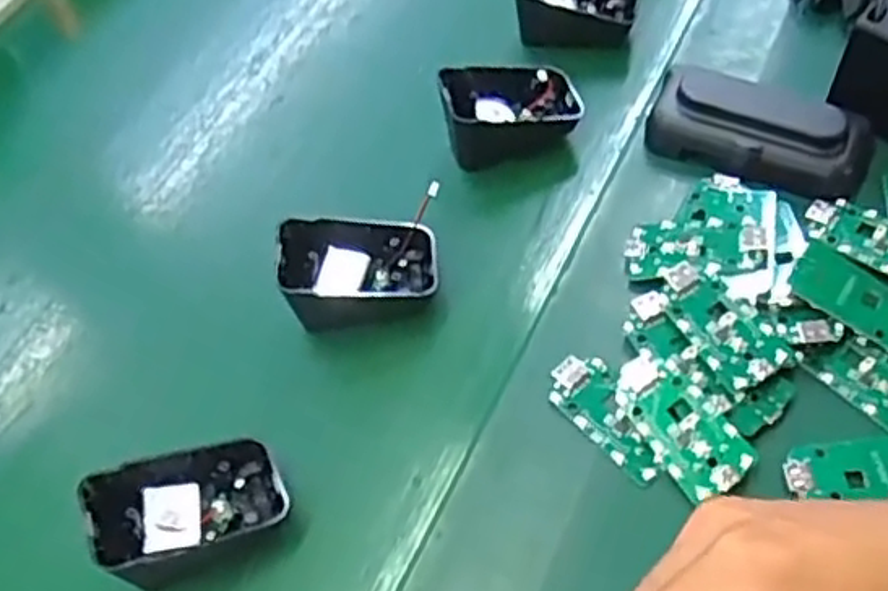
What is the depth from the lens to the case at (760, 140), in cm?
45.3
